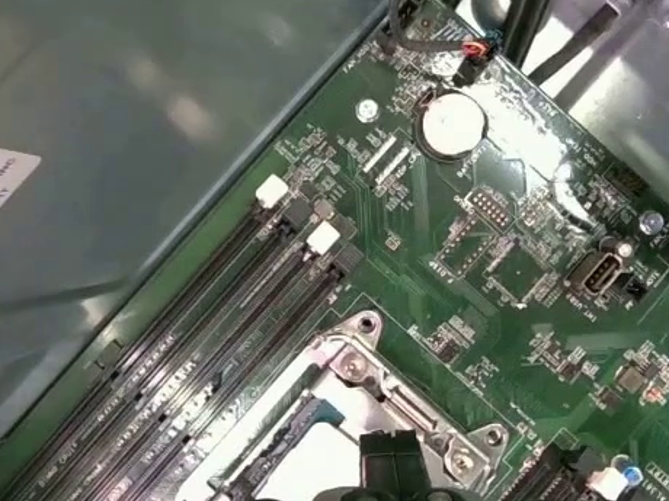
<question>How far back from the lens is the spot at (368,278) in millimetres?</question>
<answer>189 millimetres</answer>
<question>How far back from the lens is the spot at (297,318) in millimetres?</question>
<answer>187 millimetres</answer>
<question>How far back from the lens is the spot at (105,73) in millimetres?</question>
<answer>83 millimetres</answer>
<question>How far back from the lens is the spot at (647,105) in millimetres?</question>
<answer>199 millimetres</answer>
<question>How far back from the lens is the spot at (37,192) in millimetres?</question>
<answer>93 millimetres</answer>
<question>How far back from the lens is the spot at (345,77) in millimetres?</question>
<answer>187 millimetres</answer>
